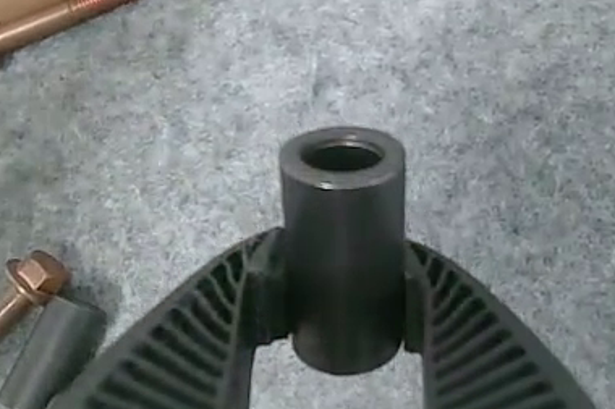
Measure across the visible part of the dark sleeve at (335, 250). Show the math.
True span ≈ 1.9 cm
Edge pixels: (285, 250), (403, 250)
Span in the image = 403 - 285 = 118 px
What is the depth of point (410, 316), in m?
0.121
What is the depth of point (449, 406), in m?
0.091
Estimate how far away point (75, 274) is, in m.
0.245
